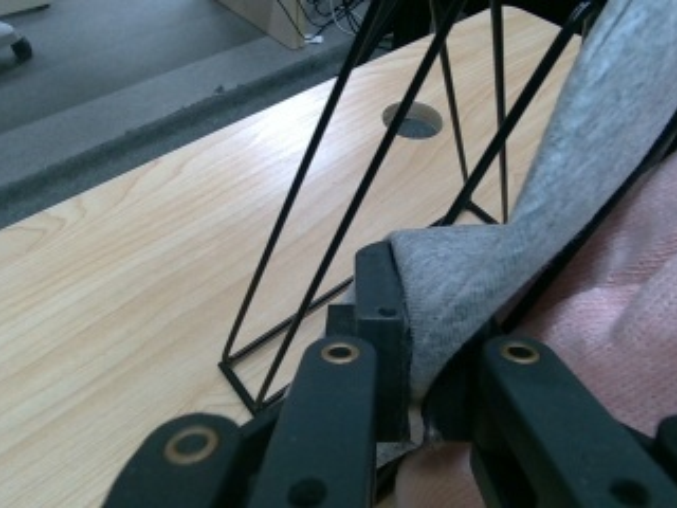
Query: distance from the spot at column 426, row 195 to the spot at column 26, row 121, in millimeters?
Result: 1330 millimeters
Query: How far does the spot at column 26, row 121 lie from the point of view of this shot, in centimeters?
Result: 124.6 centimeters
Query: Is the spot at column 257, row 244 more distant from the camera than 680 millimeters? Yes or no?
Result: no
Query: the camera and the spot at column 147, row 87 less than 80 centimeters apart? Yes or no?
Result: no
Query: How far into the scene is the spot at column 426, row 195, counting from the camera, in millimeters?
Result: 315 millimeters
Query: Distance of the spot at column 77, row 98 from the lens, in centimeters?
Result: 131.7 centimeters
